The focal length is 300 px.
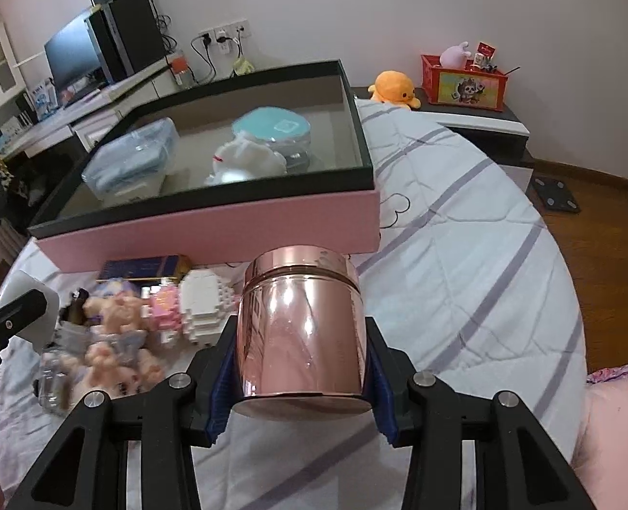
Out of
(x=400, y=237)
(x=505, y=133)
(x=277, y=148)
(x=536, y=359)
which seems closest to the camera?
(x=536, y=359)

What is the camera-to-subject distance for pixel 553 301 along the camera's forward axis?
132 mm

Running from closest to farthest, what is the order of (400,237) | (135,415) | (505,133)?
(135,415) < (400,237) < (505,133)

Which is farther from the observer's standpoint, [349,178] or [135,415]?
[349,178]

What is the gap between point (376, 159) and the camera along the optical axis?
0.235 meters

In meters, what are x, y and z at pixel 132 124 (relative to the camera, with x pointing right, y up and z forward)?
(-0.239, 0.173, 0.314)

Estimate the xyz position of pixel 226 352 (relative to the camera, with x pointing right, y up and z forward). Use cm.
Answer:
(-2.8, -3.1, 8.9)

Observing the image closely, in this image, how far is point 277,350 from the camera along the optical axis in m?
0.082

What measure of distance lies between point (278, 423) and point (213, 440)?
62mm

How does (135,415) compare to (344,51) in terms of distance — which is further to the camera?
(344,51)

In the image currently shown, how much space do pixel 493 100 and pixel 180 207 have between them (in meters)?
1.236

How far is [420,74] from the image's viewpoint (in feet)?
3.514

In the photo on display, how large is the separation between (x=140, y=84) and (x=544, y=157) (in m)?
1.989

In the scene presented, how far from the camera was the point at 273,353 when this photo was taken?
3.22 inches

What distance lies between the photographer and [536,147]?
1.174 meters

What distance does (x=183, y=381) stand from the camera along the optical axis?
74 millimetres

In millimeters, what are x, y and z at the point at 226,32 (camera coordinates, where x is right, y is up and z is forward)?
(-377, 997, 1014)

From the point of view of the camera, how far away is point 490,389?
11.2 cm

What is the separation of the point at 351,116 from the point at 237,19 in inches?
49.32

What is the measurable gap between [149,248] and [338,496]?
18.1 cm

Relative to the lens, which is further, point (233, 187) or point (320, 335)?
point (233, 187)

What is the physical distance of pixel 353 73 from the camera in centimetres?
112.7

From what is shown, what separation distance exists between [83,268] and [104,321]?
12.8 cm
